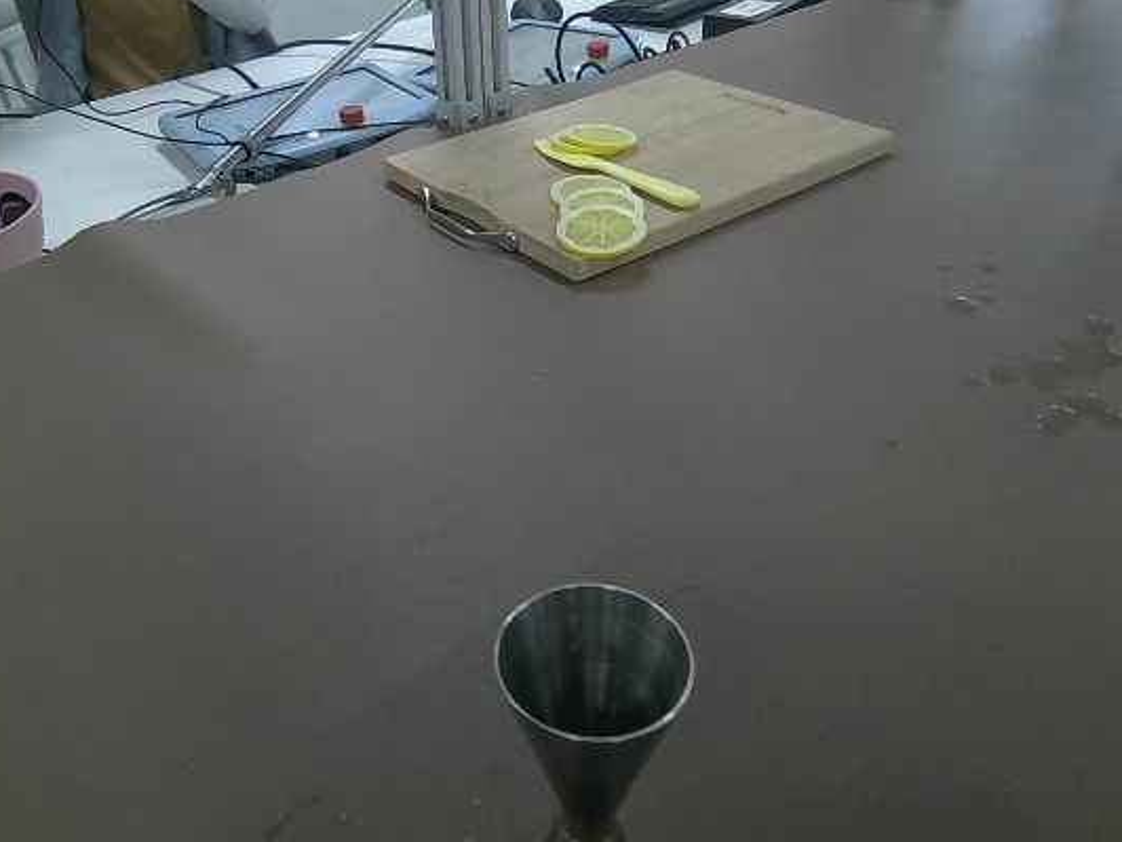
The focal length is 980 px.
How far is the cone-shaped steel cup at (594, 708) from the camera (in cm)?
23.5
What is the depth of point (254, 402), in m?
0.540
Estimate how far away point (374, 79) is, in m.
1.260
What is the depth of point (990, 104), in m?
0.851
